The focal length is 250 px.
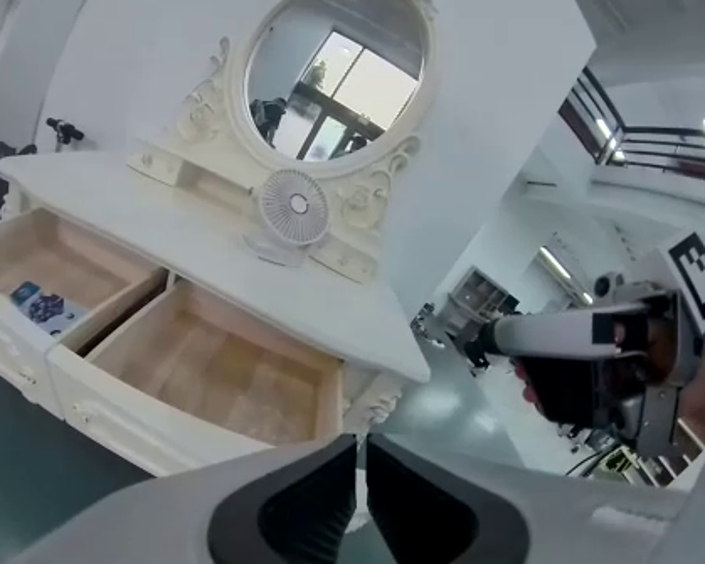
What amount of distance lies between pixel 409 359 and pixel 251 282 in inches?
12.14

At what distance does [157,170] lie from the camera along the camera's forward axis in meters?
0.535

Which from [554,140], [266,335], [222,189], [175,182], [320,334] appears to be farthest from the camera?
[554,140]

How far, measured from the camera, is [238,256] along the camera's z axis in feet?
1.475

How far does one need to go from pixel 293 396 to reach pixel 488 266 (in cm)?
397.8

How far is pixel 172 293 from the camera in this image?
36.0 centimetres

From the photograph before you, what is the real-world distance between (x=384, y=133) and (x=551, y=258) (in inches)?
180.56

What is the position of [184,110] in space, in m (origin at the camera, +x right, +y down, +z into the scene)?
(-0.459, -0.476, 0.573)

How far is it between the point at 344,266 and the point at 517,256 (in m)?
4.078

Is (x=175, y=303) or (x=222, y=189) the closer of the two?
(x=175, y=303)

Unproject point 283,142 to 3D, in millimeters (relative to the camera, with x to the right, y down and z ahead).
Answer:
(-195, -395, 675)

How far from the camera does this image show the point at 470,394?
2.309 m

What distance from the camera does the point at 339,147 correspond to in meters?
0.695

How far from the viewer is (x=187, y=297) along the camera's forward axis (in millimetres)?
419

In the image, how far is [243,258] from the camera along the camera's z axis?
454 millimetres

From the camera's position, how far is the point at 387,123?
0.684 metres

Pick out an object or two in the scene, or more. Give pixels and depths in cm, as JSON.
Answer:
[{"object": "drawer", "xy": [199, 362], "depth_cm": 36.0}]

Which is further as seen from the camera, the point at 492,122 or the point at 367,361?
the point at 492,122
